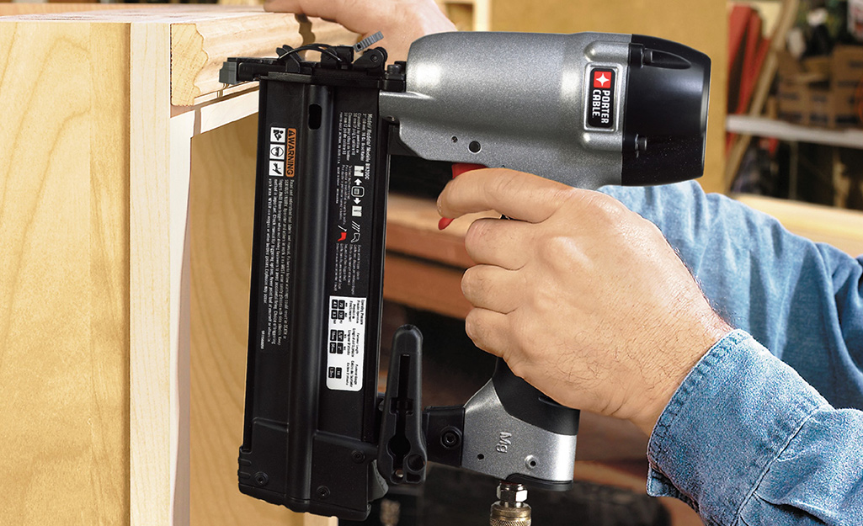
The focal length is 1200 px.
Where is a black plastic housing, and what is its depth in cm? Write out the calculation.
Pixel: (664, 112)
Opposite edges: (659, 183), (668, 41)
Size in the image = √((668 − 659)² + (183 − 41)²) = 142 px
Physical size ≈ 7.1 cm
Depth = focal length × physical size ÷ size in the image = 1200 × 7.1 ÷ 142 = 60.0 cm
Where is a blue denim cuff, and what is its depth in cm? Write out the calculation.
Pixel: (727, 427)
Opposite edges: (679, 497), (775, 358)
Size in the image = √((775 − 679)² + (497 − 358)²) = 169 px
Physical size ≈ 8.6 cm
Depth = focal length × physical size ÷ size in the image = 1200 × 8.6 ÷ 169 = 61.1 cm
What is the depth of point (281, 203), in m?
0.60
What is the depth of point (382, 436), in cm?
61.3
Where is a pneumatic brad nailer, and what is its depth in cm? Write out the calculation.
Pixel: (345, 243)
Opposite edges: (263, 498), (552, 36)
Size in the image = √((552 − 263)² + (498 − 36)²) = 545 px
Physical size ≈ 27.6 cm
Depth = focal length × physical size ÷ size in the image = 1200 × 27.6 ÷ 545 = 60.8 cm
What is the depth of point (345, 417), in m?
0.62
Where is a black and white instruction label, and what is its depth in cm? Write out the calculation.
Pixel: (349, 252)
Opposite edges: (344, 389), (354, 112)
Size in the image = √((354 − 344)² + (389 − 112)²) = 277 px
Physical size ≈ 14.1 cm
Depth = focal length × physical size ÷ size in the image = 1200 × 14.1 ÷ 277 = 61.1 cm
